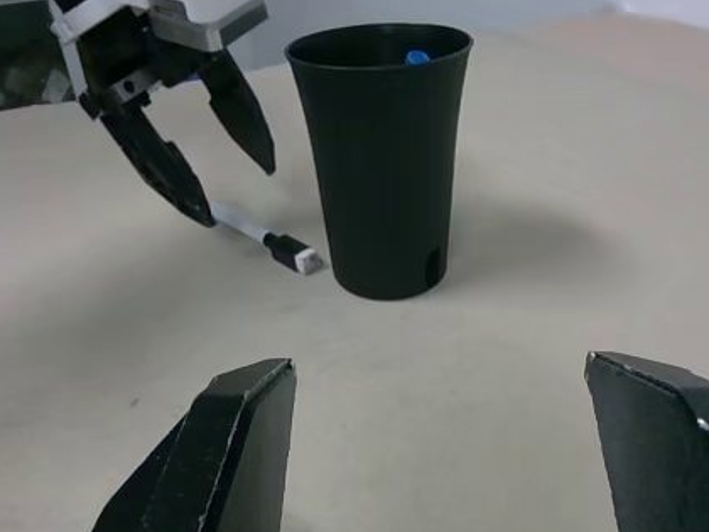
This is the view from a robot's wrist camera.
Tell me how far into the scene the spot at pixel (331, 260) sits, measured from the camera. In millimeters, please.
Around 325 millimeters.
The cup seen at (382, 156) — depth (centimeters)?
26.5 centimeters, roughly.
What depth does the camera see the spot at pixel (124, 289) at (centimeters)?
I'd say 33.5 centimeters.
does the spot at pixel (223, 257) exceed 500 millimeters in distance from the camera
no
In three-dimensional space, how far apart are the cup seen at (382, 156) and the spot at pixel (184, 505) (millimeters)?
That's roughly 213 millimeters.
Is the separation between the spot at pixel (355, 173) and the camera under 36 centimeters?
yes
